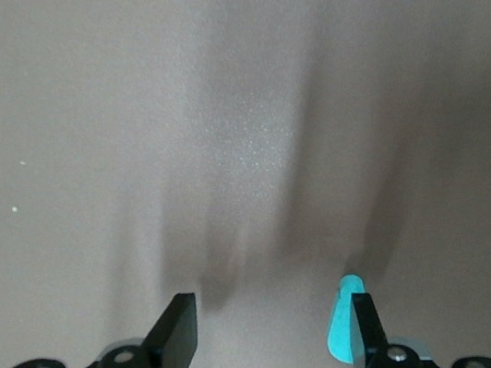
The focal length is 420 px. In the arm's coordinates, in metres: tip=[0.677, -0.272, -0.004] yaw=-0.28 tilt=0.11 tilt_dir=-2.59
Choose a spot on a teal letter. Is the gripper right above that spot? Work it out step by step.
Teal letter: at (339, 323)
Where the gripper would land: (274, 305)
Offset right in the picture ≈ 0.026 m
Offset up in the picture ≈ -0.003 m
Picture right, in the arm's axes = (cos(yaw), sin(yaw)) = (cos(-0.28), sin(-0.28)) = (0.961, -0.276)
Picture up, in the arm's axes = (-sin(yaw), cos(yaw)) = (0.276, 0.961)
Move = offset right * picture right + offset up * picture up = 0.026 * (0.961, -0.276) + (-0.003) * (0.276, 0.961) = (0.024, -0.010) m
Goal = tip + move = (0.677, -0.272) + (0.024, -0.010) = (0.701, -0.282) m
Length of the move = sqrt(0.024^2 + (-0.010)^2) = 0.026 m
Lined up (within 0.02 m)? 0.026 >= 0.02, so no
